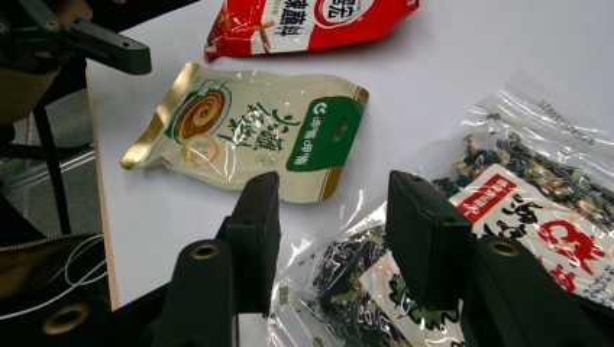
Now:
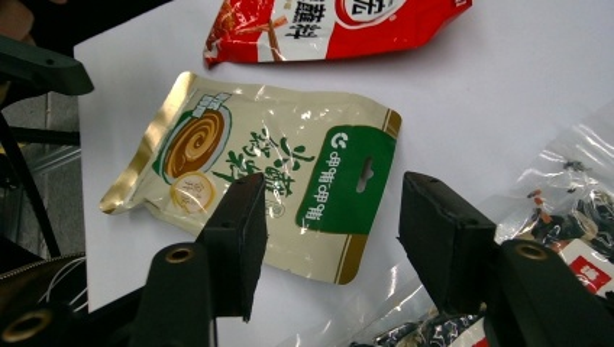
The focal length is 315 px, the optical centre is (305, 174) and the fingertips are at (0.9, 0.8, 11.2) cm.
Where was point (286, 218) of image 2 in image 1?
[278, 166]
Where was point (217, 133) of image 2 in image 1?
[220, 106]
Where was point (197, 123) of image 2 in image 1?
[202, 100]
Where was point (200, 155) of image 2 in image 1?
[206, 122]
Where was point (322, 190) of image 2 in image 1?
[307, 143]
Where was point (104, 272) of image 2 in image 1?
[123, 217]
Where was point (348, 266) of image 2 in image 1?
[329, 187]
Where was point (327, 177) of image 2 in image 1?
[311, 134]
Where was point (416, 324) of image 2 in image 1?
[381, 225]
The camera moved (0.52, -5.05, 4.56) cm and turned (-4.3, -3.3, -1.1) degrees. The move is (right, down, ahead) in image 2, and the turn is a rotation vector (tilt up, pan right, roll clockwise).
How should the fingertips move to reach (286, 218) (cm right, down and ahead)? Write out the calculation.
Match in image 1: (278, 166)
Lens distortion: small
Without the rotation = (278, 166) rotated by (4.3, 3.3, 1.1) degrees = (297, 142)
Parallax in y = 142 - 218 = -76 px
Pixels from centre = 142 - 174 = -32 px
Depth = (focal length * move down - pixels from centre * move ahead) / parallax = (315 * (-5.05) - (-32) * 4.56) / (-76) = (-1590.75 - (-145.92)) / (-76) = -1444.83 / (-76) = 19.0 cm
Right of the camera = (x - centre x) * depth / focal length = (286 - 305) * 19.0 / 315 = -1.1 cm
Down from the camera = (y - centre y) * depth / focal length = (218 - 174) * 19.0 / 315 = 2.7 cm
From the fingertips = (right, down, depth) - fingertips = (-1.1, 2.7, 19.0) - (0.9, 0.8, 11.2) = (-2.0, 1.9, 7.8) cm
Between the fingers? no
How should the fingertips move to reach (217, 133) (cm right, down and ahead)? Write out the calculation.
Match in image 1: (220, 106)
Lens distortion: small
Without the rotation = (220, 106) rotated by (4.3, 3.3, 1.1) degrees = (239, 80)
Parallax in y = 80 - 133 = -53 px
Pixels from centre = 80 - 174 = -94 px
Depth = (focal length * move down - pixels from centre * move ahead) / parallax = (315 * (-5.05) - (-94) * 4.56) / (-53) = (-1590.75 - (-428.64)) / (-53) = -1162.11 / (-53) = 21.9 cm
Right of the camera = (x - centre x) * depth / focal length = (217 - 305) * 21.9 / 315 = -6.1 cm
Down from the camera = (y - centre y) * depth / focal length = (133 - 174) * 21.9 / 315 = -2.9 cm
From the fingertips = (right, down, depth) - fingertips = (-6.1, -2.9, 21.9) - (0.9, 0.8, 11.2) = (-7.0, -3.7, 10.7) cm
Between the fingers? no
